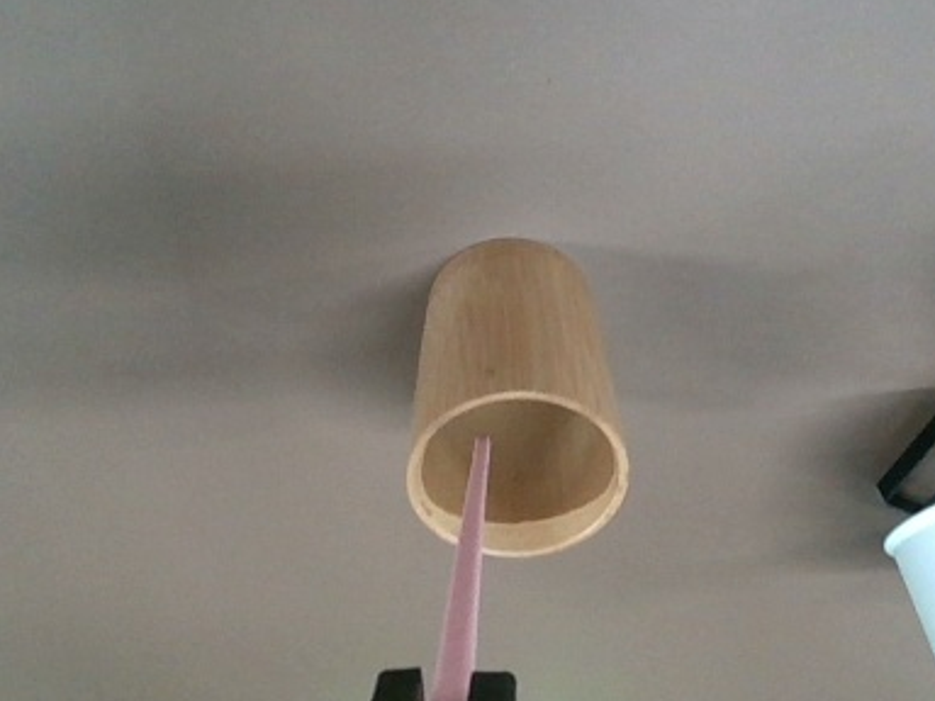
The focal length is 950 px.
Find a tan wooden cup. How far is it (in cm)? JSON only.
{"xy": [519, 393], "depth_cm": 32.9}
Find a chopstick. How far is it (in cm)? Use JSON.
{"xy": [456, 614], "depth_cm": 18.6}
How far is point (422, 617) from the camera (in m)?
0.57
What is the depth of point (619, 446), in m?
0.34
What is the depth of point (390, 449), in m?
0.50
